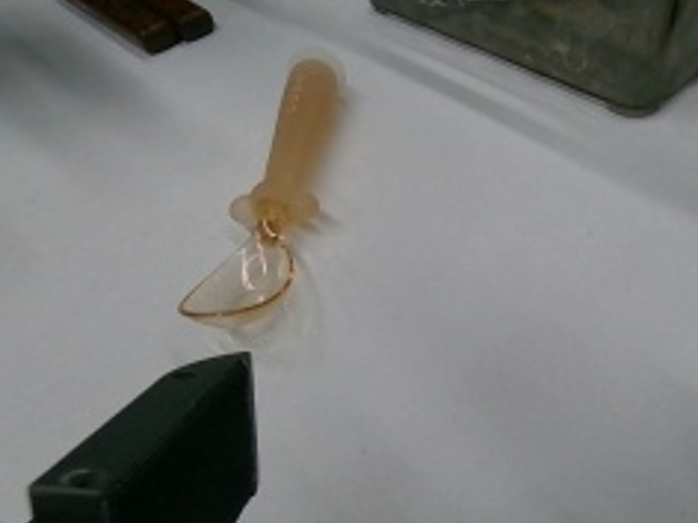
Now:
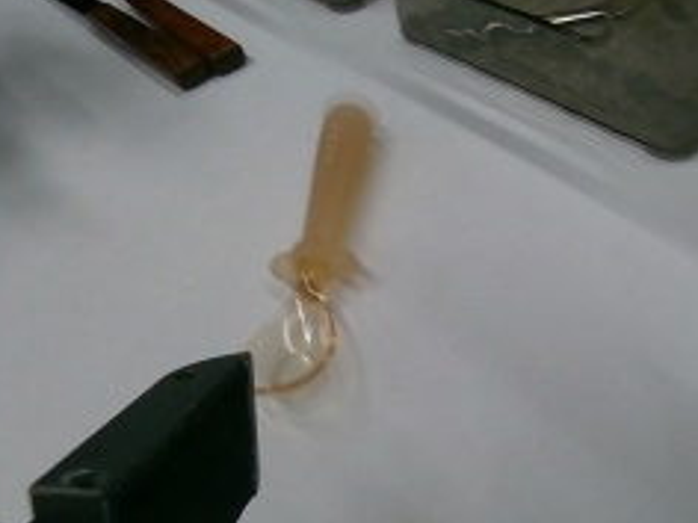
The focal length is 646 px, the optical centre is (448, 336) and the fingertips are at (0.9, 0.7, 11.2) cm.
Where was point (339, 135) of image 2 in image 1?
[302, 87]
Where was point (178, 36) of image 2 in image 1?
[146, 2]
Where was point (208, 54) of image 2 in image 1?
[176, 19]
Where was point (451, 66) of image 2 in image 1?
[418, 33]
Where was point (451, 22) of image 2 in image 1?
out of view
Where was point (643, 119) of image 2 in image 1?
[606, 78]
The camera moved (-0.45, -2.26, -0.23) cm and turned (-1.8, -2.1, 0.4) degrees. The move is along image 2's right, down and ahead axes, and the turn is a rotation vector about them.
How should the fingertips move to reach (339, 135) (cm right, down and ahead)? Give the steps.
In image 1: (302, 87)
Lens distortion: small
Without the rotation = (302, 87) rotated by (1.8, 2.1, -0.4) degrees = (323, 66)
Disparity in y = 66 - 135 = -69 px
Pixels from centre = 66 - 336 = -270 px
Depth = (focal length · move down - pixels from centre · move ahead) / disparity = (646 · (-2.26) - (-270) · (-0.23)) / (-69) = (-1459.96 - 62.1) / (-69) = -1522.06 / (-69) = 22.1 cm
Right of the camera = (x - centre x) · depth / focal length = (339 - 448) · 22.1 / 646 = -3.7 cm
Down from the camera = (y - centre y) · depth / focal length = (135 - 336) · 22.1 / 646 = -6.9 cm
From the fingertips = (right, down, depth) - fingertips = (-3.7, -6.9, 22.1) - (0.9, 0.7, 11.2) = (-4.6, -7.6, 10.9) cm
Between the fingers? no
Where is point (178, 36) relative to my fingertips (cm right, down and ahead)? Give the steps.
In image 1: (146, 2)
Lens distortion: small
Without the rotation = (146, 2) rotated by (1.8, 2.1, -0.4) degrees = (167, -16)
Disparity in y = -16 - 36 = -52 px
Pixels from centre = -16 - 336 = -352 px
Depth = (focal length · move down - pixels from centre · move ahead) / disparity = (646 · (-2.26) - (-352) · (-0.23)) / (-52) = (-1459.96 - 80.96) / (-52) = -1540.92 / (-52) = 29.6 cm
Right of the camera ≈ -12.5 cm
Down from the camera ≈ -13.9 cm
From the fingertips = (right, down, depth) - fingertips = (-12.5, -13.9, 29.6) - (0.9, 0.7, 11.2) = (-13.4, -14.6, 18.4) cm
Between the fingers? no
